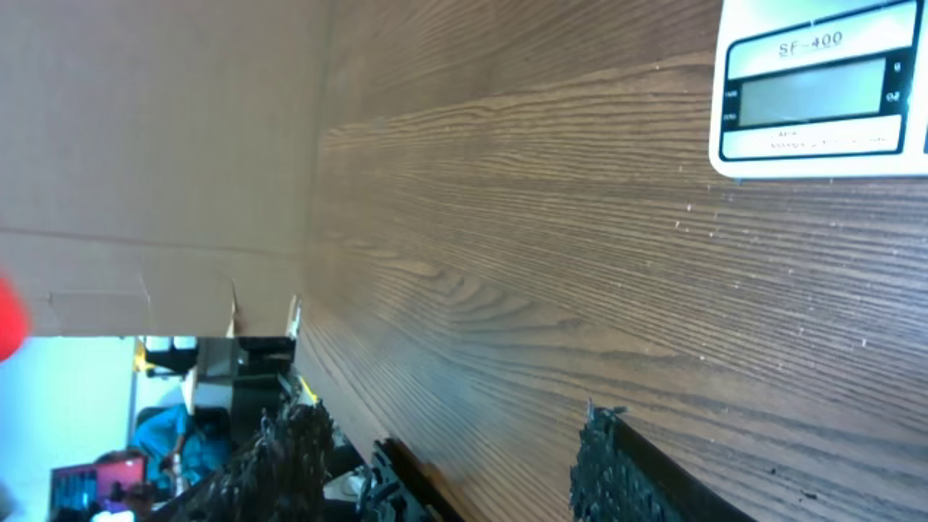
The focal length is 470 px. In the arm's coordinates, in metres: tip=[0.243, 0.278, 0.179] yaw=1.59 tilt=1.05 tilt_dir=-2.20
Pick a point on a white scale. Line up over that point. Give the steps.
White scale: pixel (819, 106)
Where the gripper would land: (811, 372)
Error right in the picture: about 0.017 m
Error up in the picture: about 0.111 m
Picture right, in the arm's axes = (cos(yaw), sin(yaw)) = (cos(1.59), sin(1.59)) = (-0.019, 1.000)
Picture up, in the arm's axes = (-sin(yaw), cos(yaw)) = (-1.000, -0.019)
Move = error right * picture right + error up * picture up = 0.017 * (-0.019, 1.000) + 0.111 * (-1.000, -0.019) = (-0.111, 0.015) m
Goal = tip + move = (0.243, 0.278) + (-0.111, 0.015) = (0.132, 0.293) m
Length of the move = sqrt((-0.111)^2 + 0.015^2) = 0.112 m
Already lined up (within 0.02 m)? 0.112 >= 0.02, so no
